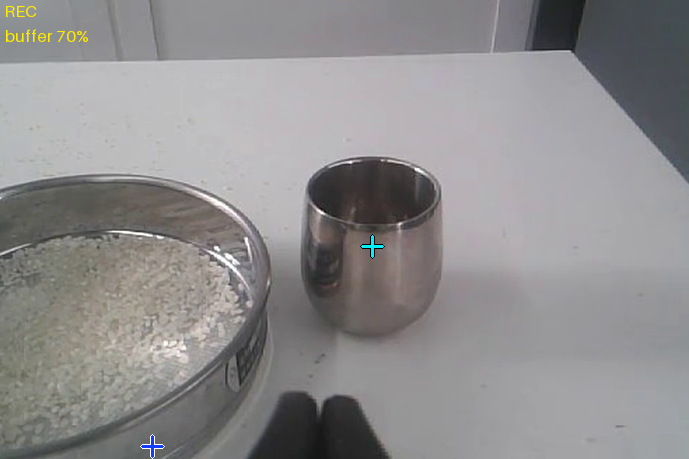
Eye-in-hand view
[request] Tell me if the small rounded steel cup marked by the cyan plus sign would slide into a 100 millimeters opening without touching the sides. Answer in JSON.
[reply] {"value": true}
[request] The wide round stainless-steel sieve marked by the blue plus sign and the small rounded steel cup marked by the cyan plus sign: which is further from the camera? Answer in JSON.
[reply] {"value": "small rounded steel cup"}
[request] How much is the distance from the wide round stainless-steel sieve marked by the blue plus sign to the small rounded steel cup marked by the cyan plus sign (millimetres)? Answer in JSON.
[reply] {"value_mm": 130}
